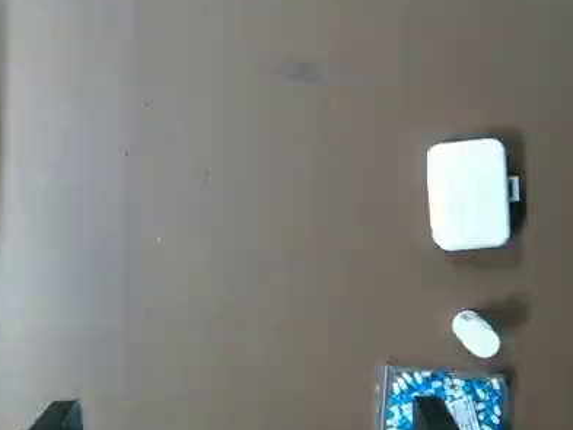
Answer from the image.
Prompt: How far are the tips of the gripper jaws from the white box at (470, 196)?
Response: 0.444 m

